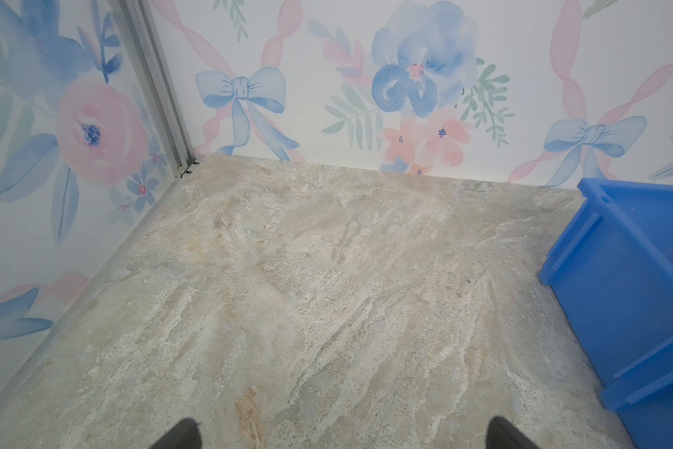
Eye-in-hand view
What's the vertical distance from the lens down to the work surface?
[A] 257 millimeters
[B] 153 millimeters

A

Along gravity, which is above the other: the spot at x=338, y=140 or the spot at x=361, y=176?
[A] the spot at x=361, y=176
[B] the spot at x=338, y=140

B

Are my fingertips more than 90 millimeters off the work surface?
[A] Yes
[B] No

A

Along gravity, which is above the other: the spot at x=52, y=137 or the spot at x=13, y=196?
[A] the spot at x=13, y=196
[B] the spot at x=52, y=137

B

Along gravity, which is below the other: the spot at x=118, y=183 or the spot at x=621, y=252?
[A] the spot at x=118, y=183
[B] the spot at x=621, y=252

A

